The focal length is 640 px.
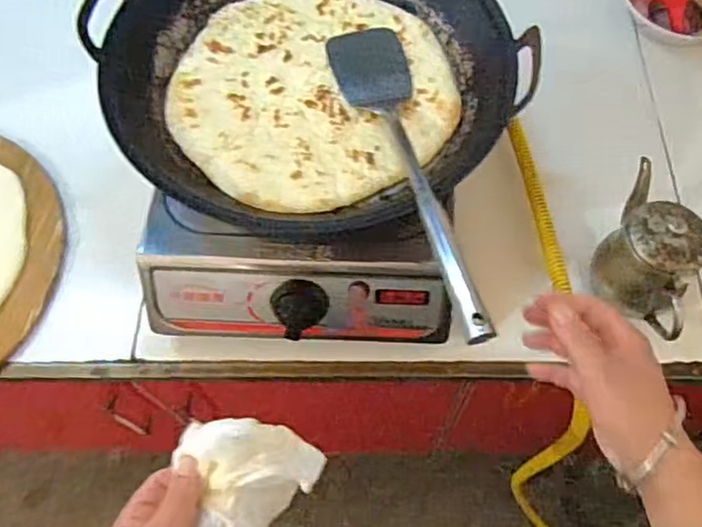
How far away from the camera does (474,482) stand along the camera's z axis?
132.2cm

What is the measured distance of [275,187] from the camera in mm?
568

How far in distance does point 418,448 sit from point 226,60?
962mm

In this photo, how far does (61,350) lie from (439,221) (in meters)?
0.434

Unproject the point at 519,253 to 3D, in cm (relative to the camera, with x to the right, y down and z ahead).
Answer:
(18.3, -1.2, 67.6)

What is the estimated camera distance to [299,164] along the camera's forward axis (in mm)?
577

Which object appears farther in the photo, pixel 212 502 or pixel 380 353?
pixel 380 353

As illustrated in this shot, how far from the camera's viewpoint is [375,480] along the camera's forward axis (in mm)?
1343

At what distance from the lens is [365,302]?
606mm

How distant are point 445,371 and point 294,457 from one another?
0.213 m

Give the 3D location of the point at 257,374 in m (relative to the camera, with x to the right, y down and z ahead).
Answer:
(-0.092, 0.111, 0.674)

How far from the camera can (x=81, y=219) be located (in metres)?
0.748

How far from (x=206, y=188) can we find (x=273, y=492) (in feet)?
0.846

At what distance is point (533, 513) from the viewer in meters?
1.202

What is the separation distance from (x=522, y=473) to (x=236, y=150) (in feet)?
2.641

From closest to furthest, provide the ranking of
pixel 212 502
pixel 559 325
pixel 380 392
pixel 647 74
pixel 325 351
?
pixel 559 325
pixel 212 502
pixel 325 351
pixel 647 74
pixel 380 392

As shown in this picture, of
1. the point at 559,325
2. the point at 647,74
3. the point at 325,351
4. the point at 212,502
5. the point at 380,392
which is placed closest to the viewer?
the point at 559,325

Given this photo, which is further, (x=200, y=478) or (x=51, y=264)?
(x=51, y=264)

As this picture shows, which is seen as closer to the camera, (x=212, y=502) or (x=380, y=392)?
(x=212, y=502)

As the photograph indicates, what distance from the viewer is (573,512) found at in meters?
1.172

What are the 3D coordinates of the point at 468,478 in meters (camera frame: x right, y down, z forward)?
(0.244, 0.435, 1.327)

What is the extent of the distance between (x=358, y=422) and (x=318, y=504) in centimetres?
17.1

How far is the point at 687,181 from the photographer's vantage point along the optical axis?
0.740m
